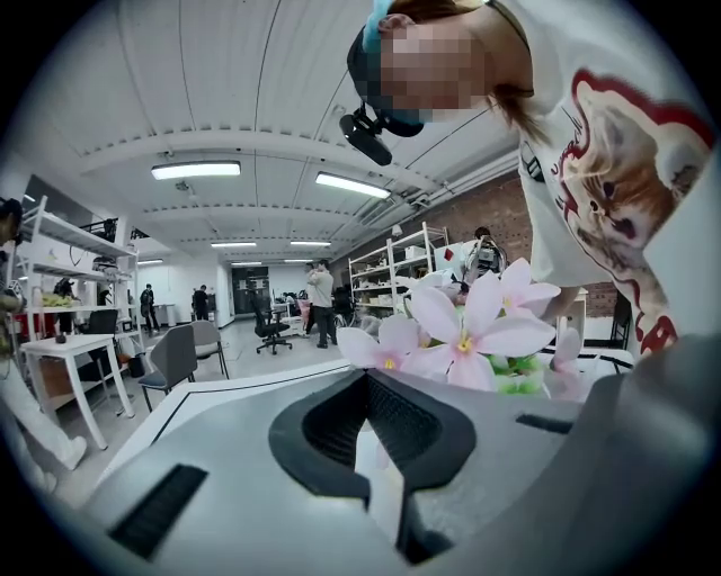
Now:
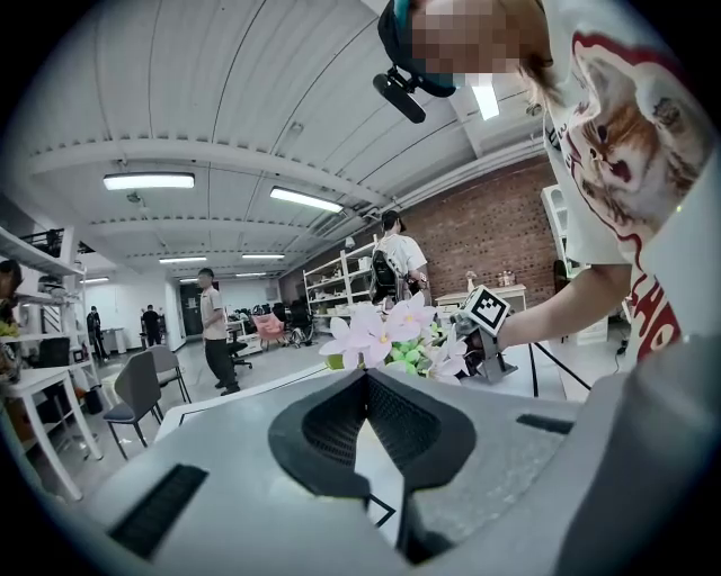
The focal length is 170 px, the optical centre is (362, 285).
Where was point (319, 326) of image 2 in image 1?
[361, 315]
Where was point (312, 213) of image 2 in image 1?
[359, 199]
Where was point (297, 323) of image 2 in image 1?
[340, 310]
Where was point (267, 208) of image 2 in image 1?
[314, 195]
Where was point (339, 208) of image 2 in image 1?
[387, 194]
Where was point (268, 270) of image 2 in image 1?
[315, 257]
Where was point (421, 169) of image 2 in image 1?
[475, 151]
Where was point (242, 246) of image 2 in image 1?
[291, 233]
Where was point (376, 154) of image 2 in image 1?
[425, 135]
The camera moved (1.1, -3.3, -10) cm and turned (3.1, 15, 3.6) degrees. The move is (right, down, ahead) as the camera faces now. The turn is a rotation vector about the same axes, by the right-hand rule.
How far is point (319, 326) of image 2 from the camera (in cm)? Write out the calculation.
Match in image 1: (361, 315)
Lens distortion: small
Corrected for the turn = (361, 315) rotated by (-3.1, -15, -3.6) degrees = (317, 327)
Shift in x = 317 - 319 = -2 px, too small to triangulate
Depth by eye: about 498.6 cm
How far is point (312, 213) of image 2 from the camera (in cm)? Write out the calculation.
Match in image 1: (359, 199)
Lens distortion: small
Corrected for the turn = (359, 199) rotated by (-3.1, -15, -3.6) degrees = (309, 209)
Shift in y = 209 - 213 = -4 px, too small to triangulate
Depth by eye: about 357.2 cm
